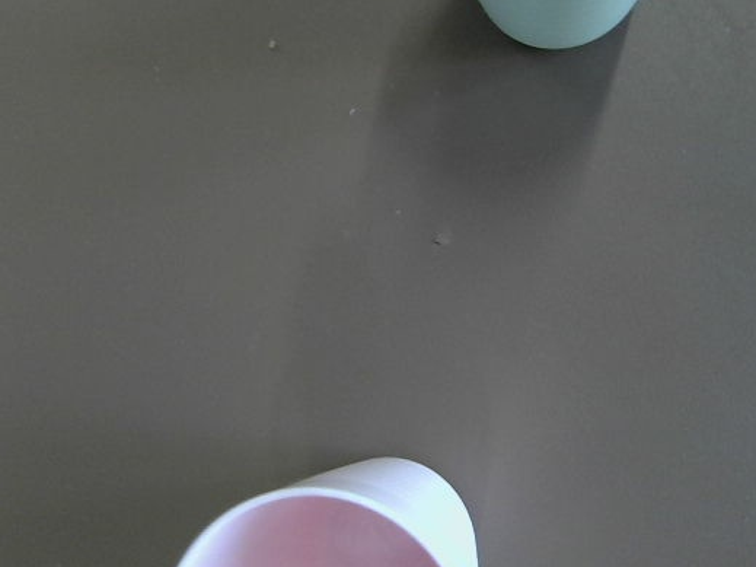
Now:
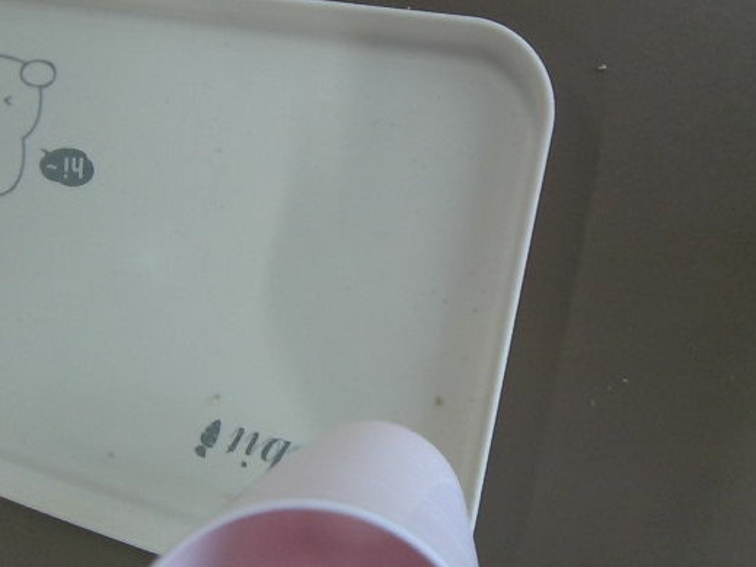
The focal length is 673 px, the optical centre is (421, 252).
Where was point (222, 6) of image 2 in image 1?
out of view
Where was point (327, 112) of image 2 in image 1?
out of view
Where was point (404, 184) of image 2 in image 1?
out of view
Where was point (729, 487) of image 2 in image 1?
[2, 225]
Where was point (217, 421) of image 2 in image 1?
out of view
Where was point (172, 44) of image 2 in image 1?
out of view
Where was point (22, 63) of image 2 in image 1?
out of view
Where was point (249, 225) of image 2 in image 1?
out of view
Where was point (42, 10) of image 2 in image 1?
out of view
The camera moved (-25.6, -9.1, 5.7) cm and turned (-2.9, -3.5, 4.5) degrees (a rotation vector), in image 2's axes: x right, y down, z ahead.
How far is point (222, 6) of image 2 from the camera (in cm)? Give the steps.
Same point in image 1: out of view, so can't triangulate
Depth ≈ 27.2 cm
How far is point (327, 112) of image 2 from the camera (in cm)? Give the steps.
Same point in image 1: out of view, so can't triangulate
Depth ≈ 26.2 cm
